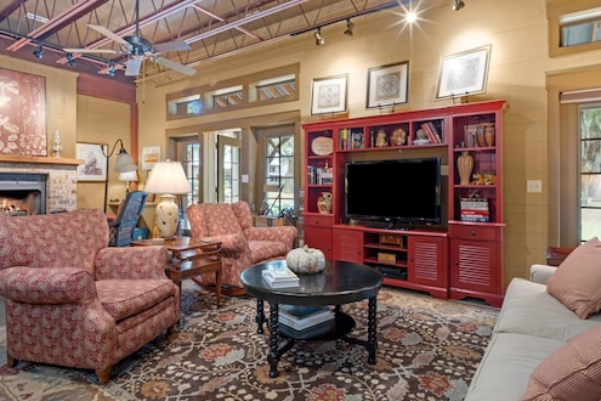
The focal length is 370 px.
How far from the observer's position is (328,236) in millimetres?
4607

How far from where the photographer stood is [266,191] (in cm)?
589

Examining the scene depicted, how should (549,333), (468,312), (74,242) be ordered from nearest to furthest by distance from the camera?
1. (549,333)
2. (74,242)
3. (468,312)

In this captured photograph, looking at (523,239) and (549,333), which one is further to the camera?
(523,239)

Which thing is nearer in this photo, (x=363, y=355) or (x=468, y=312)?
(x=363, y=355)

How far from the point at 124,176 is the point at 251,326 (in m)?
5.10

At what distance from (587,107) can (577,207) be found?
37.7 inches

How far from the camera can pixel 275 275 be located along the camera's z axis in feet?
7.85

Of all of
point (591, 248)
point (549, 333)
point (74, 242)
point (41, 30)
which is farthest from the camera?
point (41, 30)

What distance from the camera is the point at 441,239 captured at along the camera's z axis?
3769 mm

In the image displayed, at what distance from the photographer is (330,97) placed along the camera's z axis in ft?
15.8

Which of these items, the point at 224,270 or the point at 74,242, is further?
the point at 224,270

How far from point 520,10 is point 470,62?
0.65 metres

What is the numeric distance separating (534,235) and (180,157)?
5808 mm

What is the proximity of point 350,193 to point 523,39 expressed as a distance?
2.40 m

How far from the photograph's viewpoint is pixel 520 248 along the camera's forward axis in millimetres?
3746

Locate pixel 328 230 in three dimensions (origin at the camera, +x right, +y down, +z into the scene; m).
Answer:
(0.35, 0.36, 4.60)

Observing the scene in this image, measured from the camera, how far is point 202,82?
252 inches

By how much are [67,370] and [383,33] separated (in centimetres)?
449

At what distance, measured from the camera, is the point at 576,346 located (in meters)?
1.20

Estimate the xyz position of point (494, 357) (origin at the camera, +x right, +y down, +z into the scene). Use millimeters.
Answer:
(824, 663, 1591)

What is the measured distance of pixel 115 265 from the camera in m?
2.74

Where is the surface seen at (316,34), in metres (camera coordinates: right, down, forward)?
(0.20, -2.06, 4.49)
